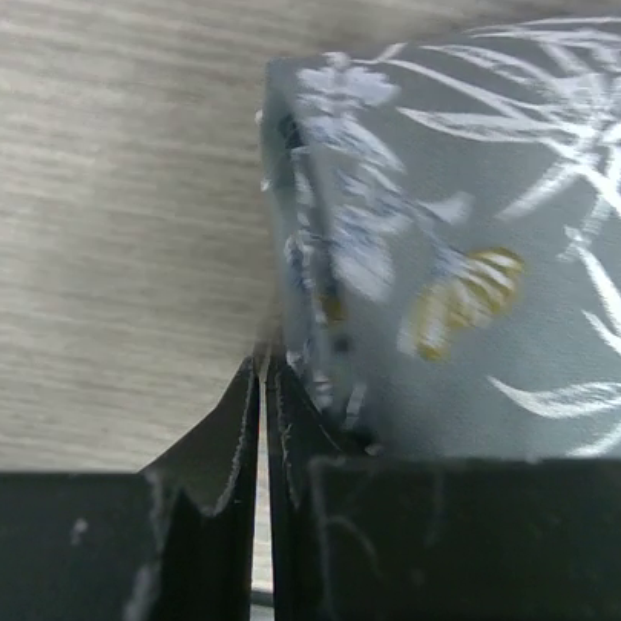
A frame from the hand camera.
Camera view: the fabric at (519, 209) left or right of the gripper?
Right.
